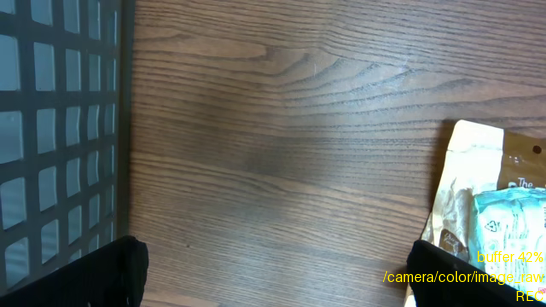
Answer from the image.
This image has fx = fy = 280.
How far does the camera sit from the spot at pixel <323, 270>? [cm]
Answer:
About 29.9 centimeters
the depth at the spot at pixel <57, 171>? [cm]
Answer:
About 17.6 centimeters
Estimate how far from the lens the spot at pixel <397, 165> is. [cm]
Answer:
About 26.9 centimeters
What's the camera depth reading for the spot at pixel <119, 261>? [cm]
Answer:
About 8.4 centimeters
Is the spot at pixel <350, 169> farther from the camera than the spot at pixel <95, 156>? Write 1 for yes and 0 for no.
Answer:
1
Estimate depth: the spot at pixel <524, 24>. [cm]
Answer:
About 23.5 centimeters
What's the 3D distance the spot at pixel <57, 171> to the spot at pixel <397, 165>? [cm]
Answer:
About 27.5 centimeters
